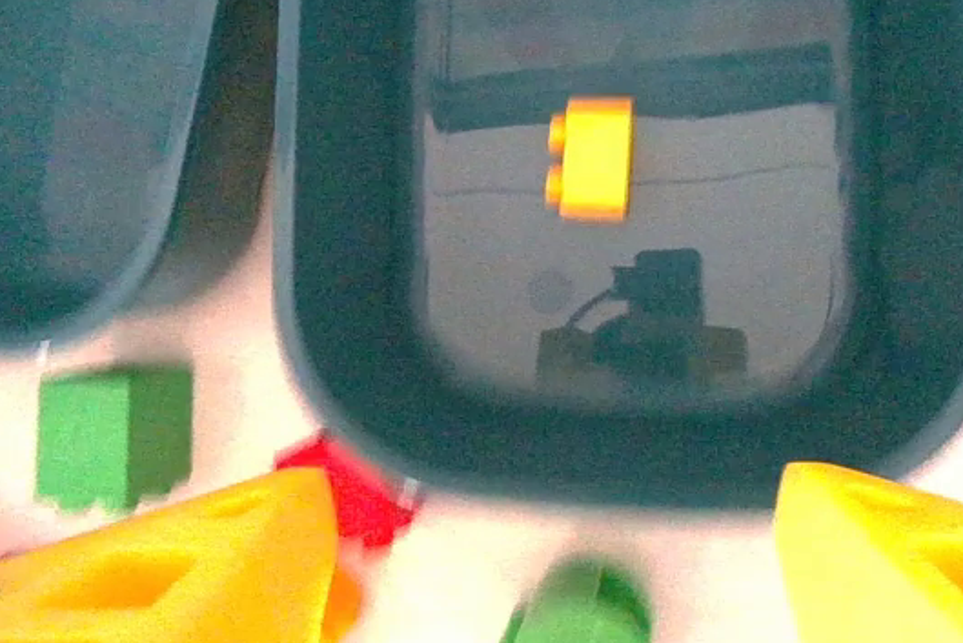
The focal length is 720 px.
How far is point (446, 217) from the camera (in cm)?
23.1
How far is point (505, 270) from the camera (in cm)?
22.7
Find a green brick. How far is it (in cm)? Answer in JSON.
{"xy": [115, 432], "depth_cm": 21.6}
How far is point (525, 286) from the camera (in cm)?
22.6
